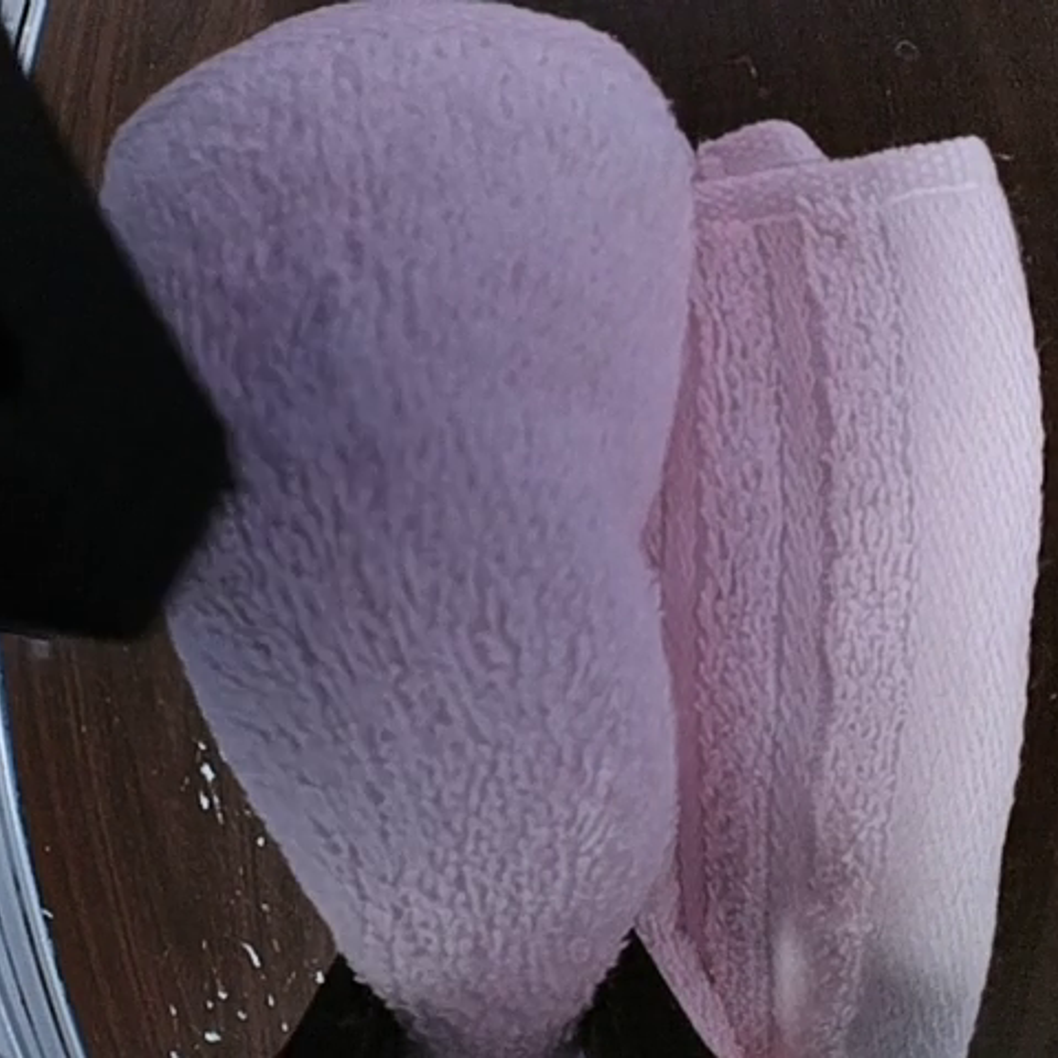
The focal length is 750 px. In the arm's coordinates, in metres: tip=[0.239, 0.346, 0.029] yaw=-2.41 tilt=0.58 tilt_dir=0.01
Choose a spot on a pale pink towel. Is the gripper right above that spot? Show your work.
Pale pink towel: pixel (847, 541)
Spot straight below the gripper: (553, 859)
Offset right in the image: about 0.042 m
Offset up in the image: about 0.053 m
Image right, in the arm's axes = (cos(yaw), sin(yaw)) = (cos(-2.41), sin(-2.41)) = (-0.744, -0.668)
Image up, in the arm's axes = (-sin(yaw), cos(yaw)) = (0.668, -0.744)
Move = offset right * image right + offset up * image up = 0.042 * (-0.744, -0.668) + 0.053 * (0.668, -0.744) = (0.004, -0.067) m
New position = tip + move = (0.239, 0.346) + (0.004, -0.067) = (0.243, 0.279) m
Length of the move = sqrt(0.004^2 + (-0.067)^2) = 0.067 m
Lined up (within 0.02 m)? 0.067 >= 0.02, so no
